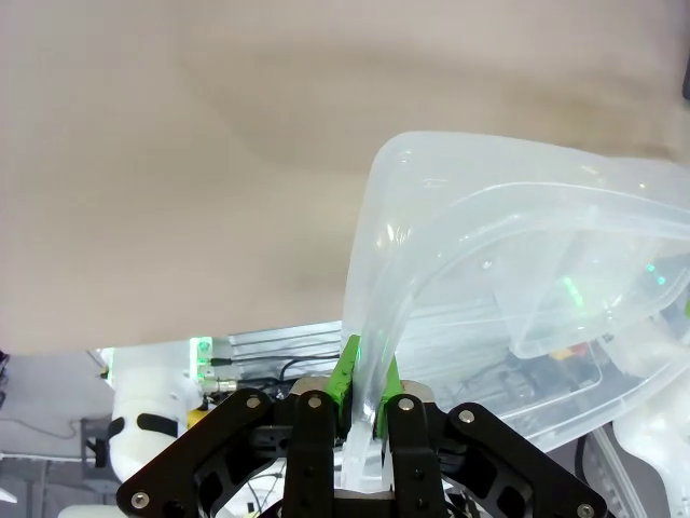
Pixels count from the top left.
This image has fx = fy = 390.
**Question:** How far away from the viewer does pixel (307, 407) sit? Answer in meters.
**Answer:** 0.109 m.

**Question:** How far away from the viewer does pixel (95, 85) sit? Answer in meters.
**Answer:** 0.215 m.

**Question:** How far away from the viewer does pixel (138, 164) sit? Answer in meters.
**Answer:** 0.264 m.

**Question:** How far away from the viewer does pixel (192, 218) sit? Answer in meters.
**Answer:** 0.306 m.

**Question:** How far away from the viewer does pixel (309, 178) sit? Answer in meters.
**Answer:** 0.307 m.

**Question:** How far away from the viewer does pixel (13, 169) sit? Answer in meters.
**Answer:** 0.230 m.

